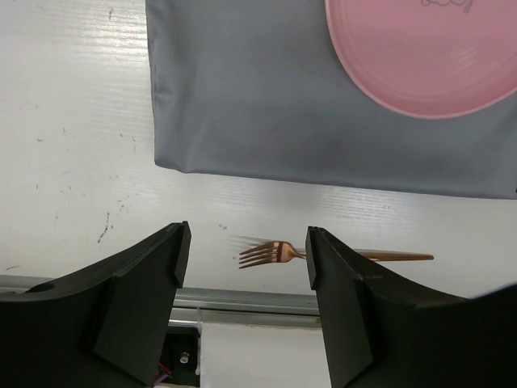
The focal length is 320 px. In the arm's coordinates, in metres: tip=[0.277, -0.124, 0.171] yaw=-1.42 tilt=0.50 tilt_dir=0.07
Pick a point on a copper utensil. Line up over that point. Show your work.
Copper utensil: at (273, 250)
Going straight down, the gripper lands at: (245, 152)
Gap right in the image: about 0.030 m
Gap up in the image: about -0.112 m
Image right, in the arm's axes = (cos(yaw), sin(yaw)) = (cos(-1.42), sin(-1.42)) = (0.150, -0.989)
Image up, in the arm's axes = (-sin(yaw), cos(yaw)) = (0.989, 0.150)
Move = gap right * image right + gap up * image up = 0.030 * (0.150, -0.989) + (-0.112) * (0.989, 0.150) = (-0.106, -0.046) m
Goal = tip + move = (0.277, -0.124) + (-0.106, -0.046) = (0.171, -0.170) m
Length of the move = sqrt((-0.106)^2 + (-0.046)^2) = 0.116 m
Already lined up (within 0.02 m)? 0.116 >= 0.02, so no
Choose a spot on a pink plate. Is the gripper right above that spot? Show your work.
Pink plate: at (428, 58)
Going straight down, the gripper lands at: (245, 152)
Gap right in the image: about 0.153 m
Gap up in the image: about 0.081 m
Image right, in the arm's axes = (cos(yaw), sin(yaw)) = (cos(-1.42), sin(-1.42)) = (0.150, -0.989)
Image up, in the arm's axes = (-sin(yaw), cos(yaw)) = (0.989, 0.150)
Move = gap right * image right + gap up * image up = 0.153 * (0.150, -0.989) + 0.081 * (0.989, 0.150) = (0.103, -0.139) m
Goal = tip + move = (0.277, -0.124) + (0.103, -0.139) = (0.380, -0.263) m
Length of the move = sqrt(0.103^2 + (-0.139)^2) = 0.173 m
Lined up (within 0.02 m)? 0.173 >= 0.02, so no
